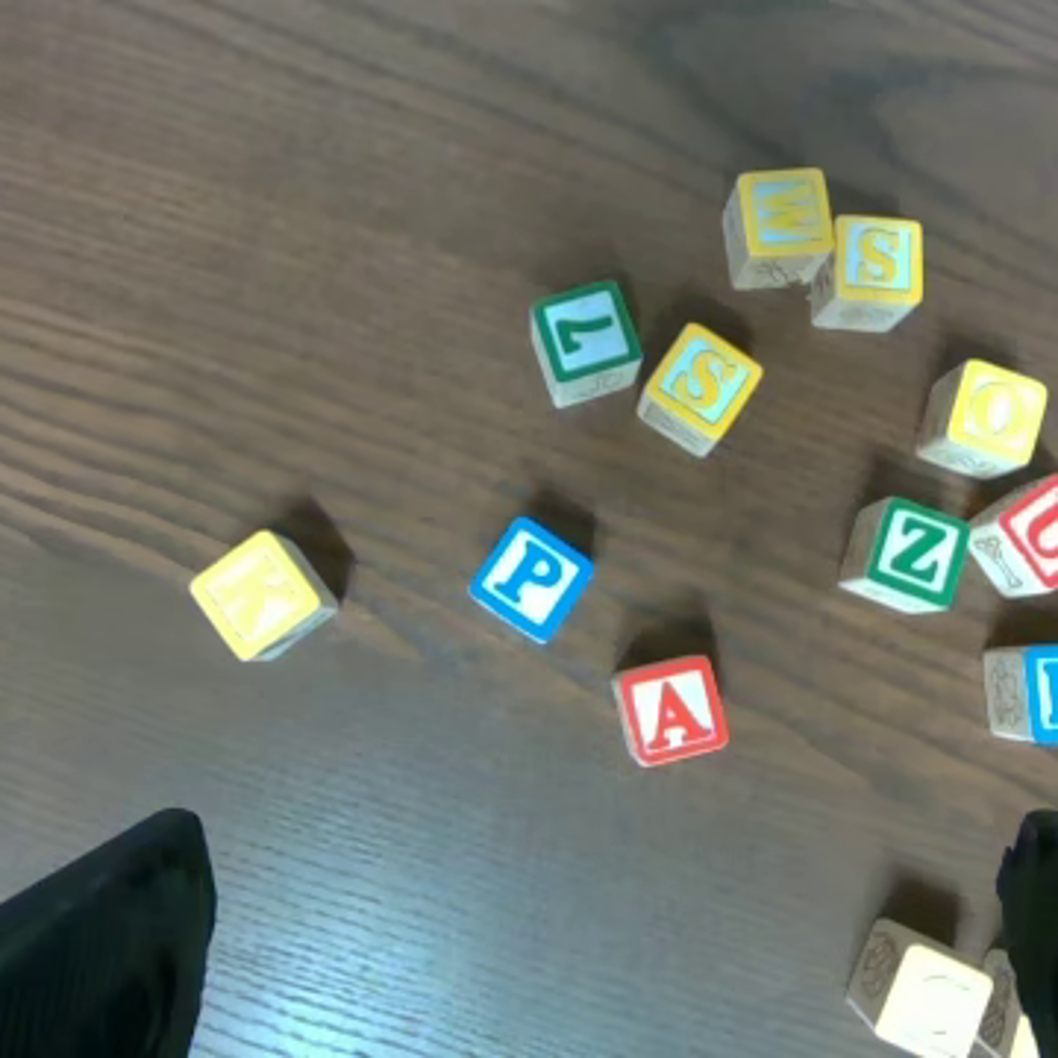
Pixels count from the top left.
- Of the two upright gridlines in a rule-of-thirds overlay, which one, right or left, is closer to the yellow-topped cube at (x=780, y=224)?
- Right
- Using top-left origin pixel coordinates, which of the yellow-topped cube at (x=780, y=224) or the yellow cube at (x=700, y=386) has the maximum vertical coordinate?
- The yellow cube
